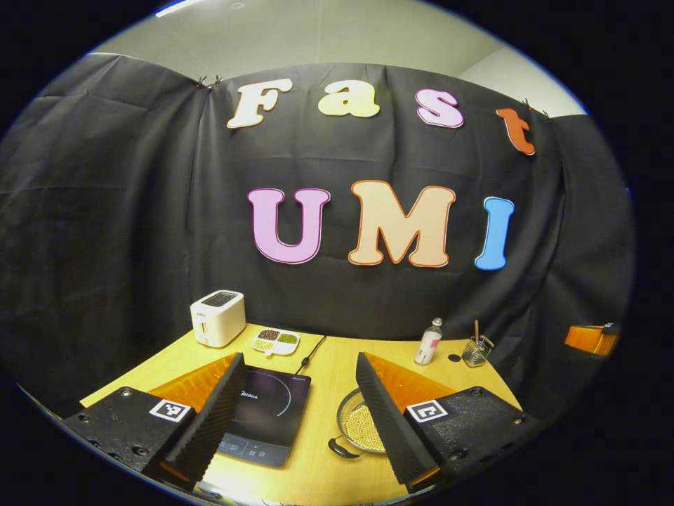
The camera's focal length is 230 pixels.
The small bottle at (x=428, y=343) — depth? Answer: It's 58.7 centimetres away.
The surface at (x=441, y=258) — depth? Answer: It's 69.6 centimetres away.
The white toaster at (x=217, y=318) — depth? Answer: It's 58.4 centimetres away.
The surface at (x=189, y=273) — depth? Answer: It's 80.9 centimetres away.
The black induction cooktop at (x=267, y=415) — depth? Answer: It's 32.4 centimetres away.
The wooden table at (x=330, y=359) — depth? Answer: It's 64.1 centimetres away.
